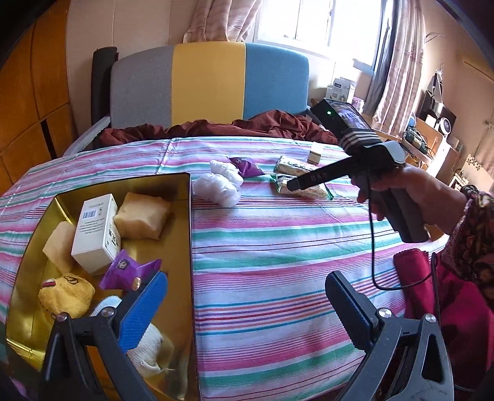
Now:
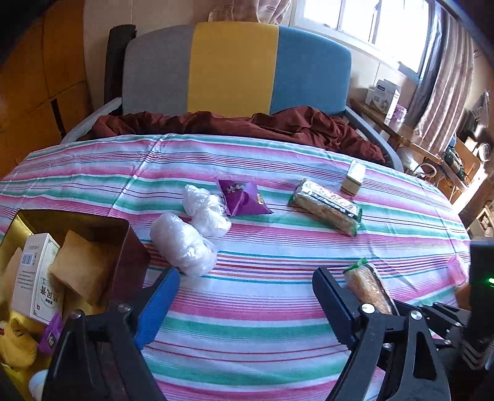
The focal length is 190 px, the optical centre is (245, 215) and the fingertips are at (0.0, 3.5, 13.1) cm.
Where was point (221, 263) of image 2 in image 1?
[241, 201]
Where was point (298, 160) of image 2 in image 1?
[275, 147]
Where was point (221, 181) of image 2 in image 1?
[230, 158]
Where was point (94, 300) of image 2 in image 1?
[158, 233]
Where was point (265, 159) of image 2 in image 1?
[252, 148]
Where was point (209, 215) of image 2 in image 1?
[231, 173]
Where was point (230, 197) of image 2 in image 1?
[239, 165]
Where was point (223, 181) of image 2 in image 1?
[232, 158]
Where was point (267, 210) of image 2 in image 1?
[263, 172]
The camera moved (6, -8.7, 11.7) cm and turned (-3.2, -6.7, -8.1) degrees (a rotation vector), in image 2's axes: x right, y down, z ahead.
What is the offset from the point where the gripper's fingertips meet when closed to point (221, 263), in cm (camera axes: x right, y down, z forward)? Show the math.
Same point in image 1: (241, 201)
Lens distortion: small
Without the rotation = (241, 201) rotated by (3.2, 6.7, 8.1) degrees = (266, 191)
Shift in y = 191 - 263 = -72 px
Pixels from centre = 191 - 215 = -24 px
Depth = (focal length * move down - pixels from centre * move ahead) / shift = (190 * (-8.7) - (-24) * 11.7) / (-72) = (-1653 - (-280.8)) / (-72) = -1372.2 / (-72) = 19.1 cm
Right of the camera ≈ -2.5 cm
Down from the camera ≈ 5.0 cm
From the fingertips = (right, down, depth) - fingertips = (-2.5, 5.0, 19.1) - (0.0, 3.5, 13.1) = (-2.5, 1.5, 6.0) cm
Between the fingers? no
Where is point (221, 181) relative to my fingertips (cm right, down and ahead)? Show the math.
Same point in image 1: (230, 158)
Lens distortion: small
Without the rotation = (230, 158) rotated by (3.2, 6.7, 8.1) degrees = (261, 146)
Shift in x = 261 - 221 = 40 px
Pixels from centre = 261 - 245 = 16 px
Depth = (focal length * move right - pixels from centre * move ahead) / shift = (190 * 6 - 16 * 11.7) / 40 = (1140 - 187.2) / 40 = 952.8 / 40 = 23.8 cm
Right of the camera = (x - centre x) * depth / focal length = (221 - 245) * 23.8 / 190 = -3.0 cm
Down from the camera = (y - centre y) * depth / focal length = (181 - 215) * 23.8 / 190 = -4.3 cm
From the fingertips = (right, down, depth) - fingertips = (-3.0, -4.3, 23.8) - (0.0, 3.5, 13.1) = (-3.0, -7.8, 10.7) cm
Between the fingers? no
